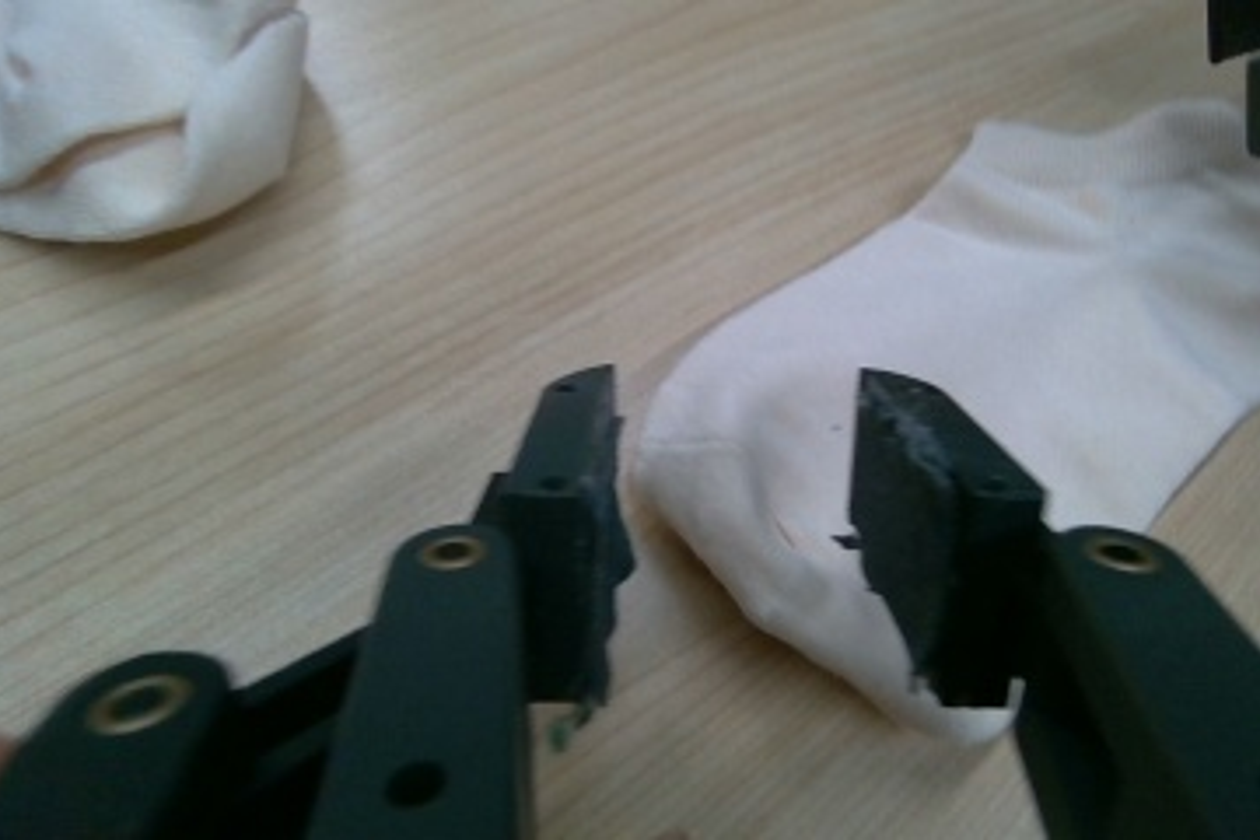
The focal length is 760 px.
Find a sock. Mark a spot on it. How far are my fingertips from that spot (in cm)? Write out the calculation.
Where the fingertips would meet: pixel (730, 463), depth ≈ 11.2 cm
Sock: pixel (1090, 288), depth ≈ 16.9 cm
Ahead = object depth - fingertip depth = 16.9 - 11.2 = 5.7 cm
Right of the fingertips ≈ 8.6 cm
Down from the fingertips ≈ -3.6 cm
Total distance = √(ahead² + right² + down²) = √(5.7² + 8.6² + (-3.6)²) = 10.9 cm
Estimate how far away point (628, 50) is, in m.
0.197
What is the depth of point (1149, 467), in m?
0.150
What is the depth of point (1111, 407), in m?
0.156
